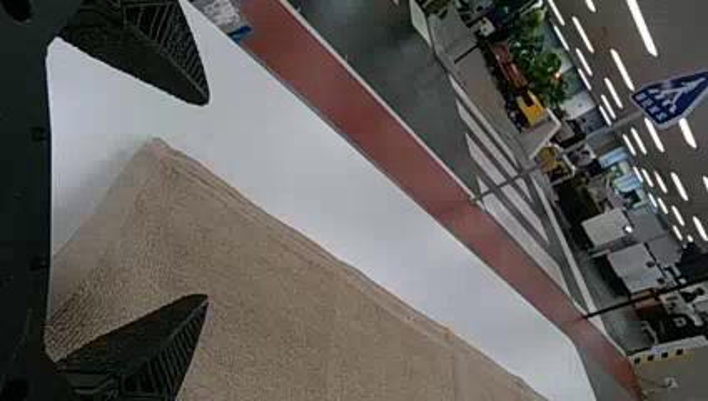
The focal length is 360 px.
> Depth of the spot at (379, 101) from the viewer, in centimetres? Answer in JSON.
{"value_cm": 307.3}
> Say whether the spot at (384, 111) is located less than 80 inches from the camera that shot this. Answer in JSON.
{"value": false}
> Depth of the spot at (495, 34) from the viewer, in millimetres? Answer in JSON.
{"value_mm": 7672}
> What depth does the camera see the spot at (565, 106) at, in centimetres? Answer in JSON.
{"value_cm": 756.1}
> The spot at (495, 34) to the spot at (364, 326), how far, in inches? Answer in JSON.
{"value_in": 342.8}
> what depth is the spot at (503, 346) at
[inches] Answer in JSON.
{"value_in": 22.3}
